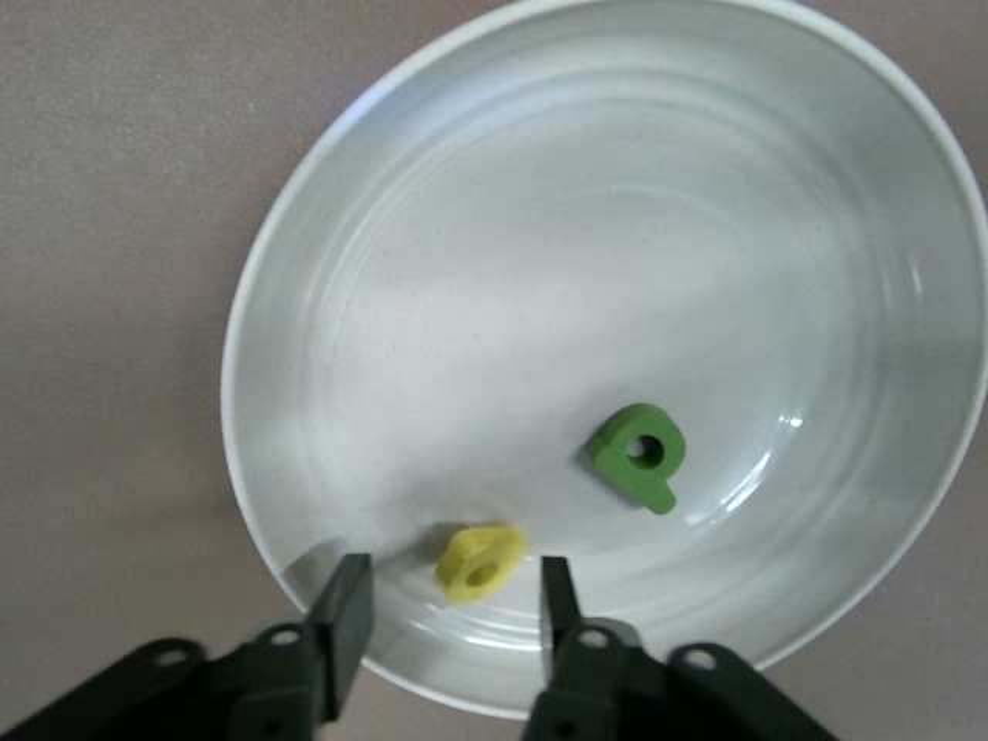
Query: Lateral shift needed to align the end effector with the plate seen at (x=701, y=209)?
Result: Right 6.4 cm.
